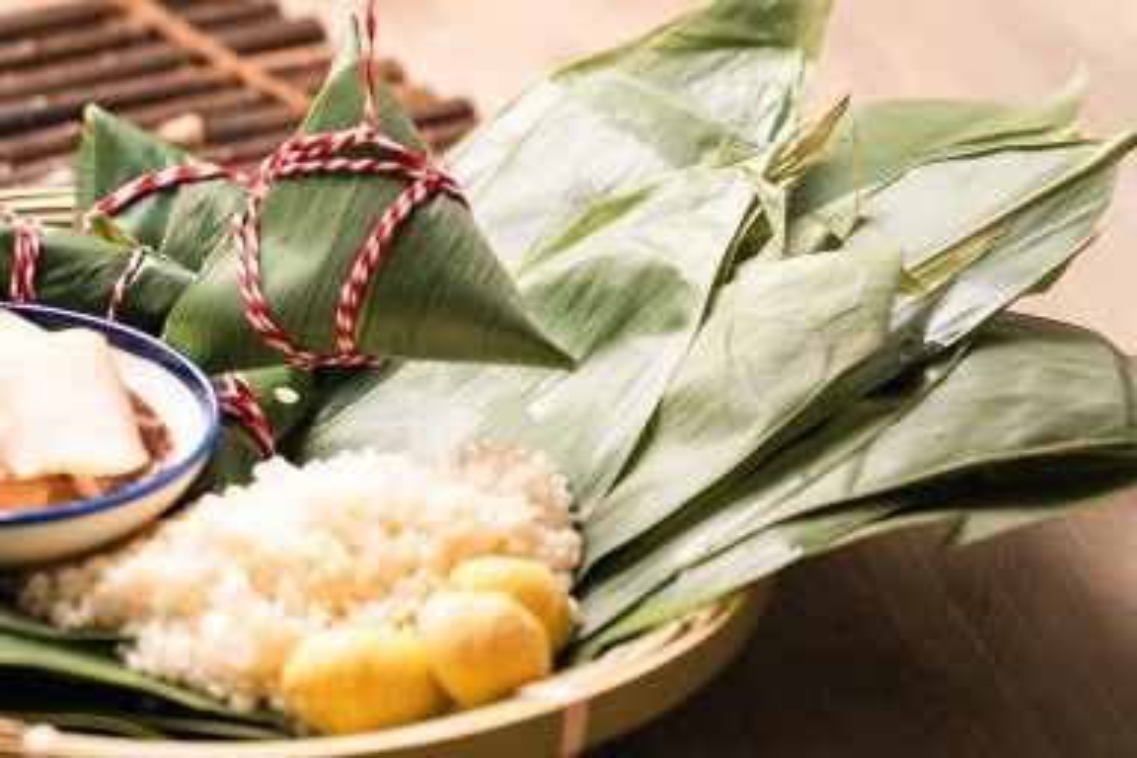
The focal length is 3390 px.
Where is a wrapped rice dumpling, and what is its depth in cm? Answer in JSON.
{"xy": [327, 247], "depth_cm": 82.6}
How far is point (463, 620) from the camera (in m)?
0.73
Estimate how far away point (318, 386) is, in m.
0.89
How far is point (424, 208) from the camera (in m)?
0.82
